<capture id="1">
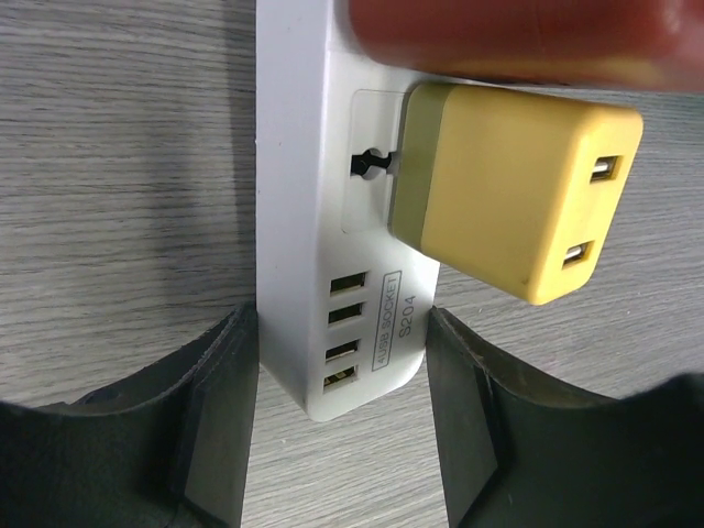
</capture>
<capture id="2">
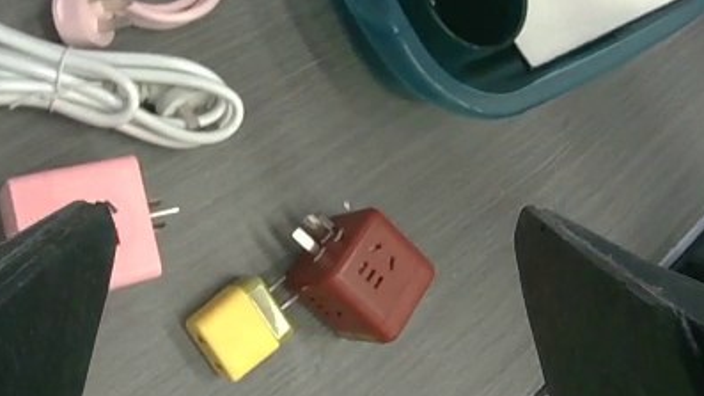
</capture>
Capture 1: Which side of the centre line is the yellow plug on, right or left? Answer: right
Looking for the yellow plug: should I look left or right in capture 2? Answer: left
